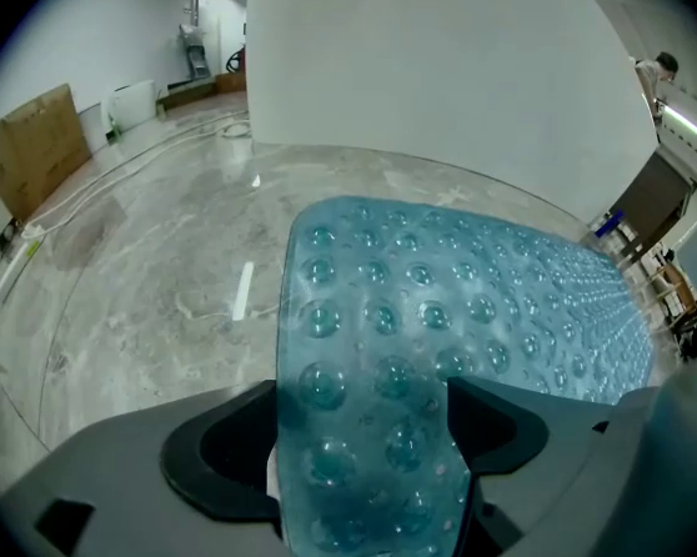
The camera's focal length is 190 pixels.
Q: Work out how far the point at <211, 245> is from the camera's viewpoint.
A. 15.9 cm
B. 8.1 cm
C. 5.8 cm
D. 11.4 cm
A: A
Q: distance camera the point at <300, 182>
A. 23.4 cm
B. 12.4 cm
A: A
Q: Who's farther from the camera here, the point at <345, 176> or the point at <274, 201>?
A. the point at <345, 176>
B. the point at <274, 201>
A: A
